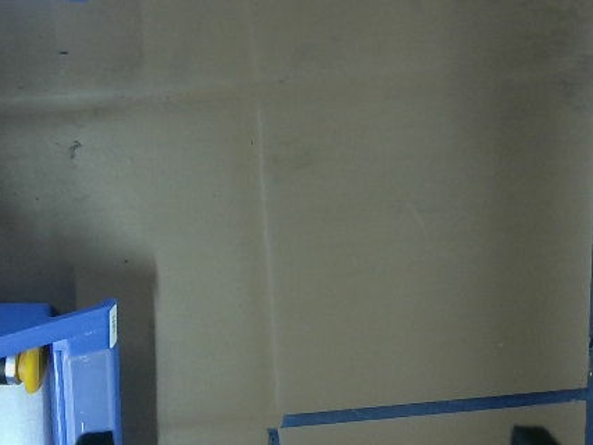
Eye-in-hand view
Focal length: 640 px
- estimated 3D distance, pixel (x=471, y=84) to pixel (x=497, y=269) (meters): 0.131
- pixel (x=431, y=252) depth estimate (meters): 0.455
- sensor-to-pixel (x=507, y=123) distance (meters): 0.440
- direct distance pixel (x=567, y=85)–pixel (x=209, y=110) (meters): 0.240
- direct distance pixel (x=456, y=219)–pixel (x=431, y=252) (meters): 0.029
- measured depth of pixel (x=567, y=85) (meters): 0.438
- pixel (x=456, y=219) distance from viewpoint (meters): 0.451
